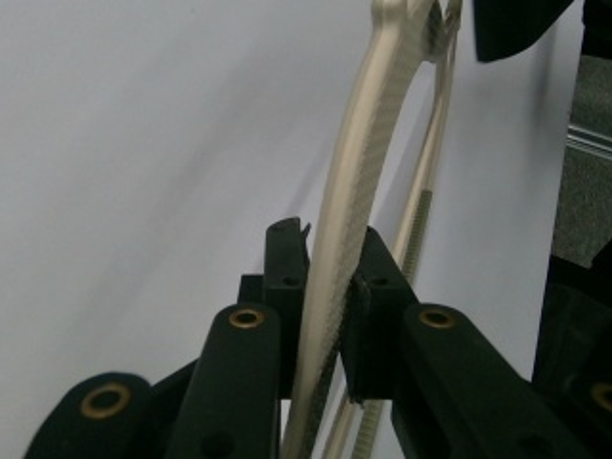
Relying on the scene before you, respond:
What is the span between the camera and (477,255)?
21.9 cm

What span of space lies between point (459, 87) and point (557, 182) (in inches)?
3.44

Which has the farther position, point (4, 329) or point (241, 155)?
point (241, 155)

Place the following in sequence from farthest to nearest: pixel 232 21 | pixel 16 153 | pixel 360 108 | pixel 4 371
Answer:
pixel 232 21 > pixel 16 153 > pixel 4 371 > pixel 360 108

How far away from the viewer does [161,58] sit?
27.9 centimetres

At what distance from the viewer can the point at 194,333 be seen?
185mm

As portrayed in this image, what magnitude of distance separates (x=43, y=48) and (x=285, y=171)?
7.80 inches

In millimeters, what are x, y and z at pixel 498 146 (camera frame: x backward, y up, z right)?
(-259, 50, 115)

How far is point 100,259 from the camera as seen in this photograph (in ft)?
0.656

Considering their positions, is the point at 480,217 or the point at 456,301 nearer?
the point at 456,301

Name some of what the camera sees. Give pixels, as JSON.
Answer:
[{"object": "ribbed hanger", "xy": [349, 230]}]

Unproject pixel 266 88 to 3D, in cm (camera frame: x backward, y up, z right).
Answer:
(-27.1, 9.2, -2.6)

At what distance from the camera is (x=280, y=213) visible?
223mm

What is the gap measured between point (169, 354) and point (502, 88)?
0.264 m

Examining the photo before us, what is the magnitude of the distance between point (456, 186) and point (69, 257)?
0.690ft

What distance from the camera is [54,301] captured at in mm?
187

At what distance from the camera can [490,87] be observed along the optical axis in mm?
285

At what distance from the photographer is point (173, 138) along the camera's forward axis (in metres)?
0.243
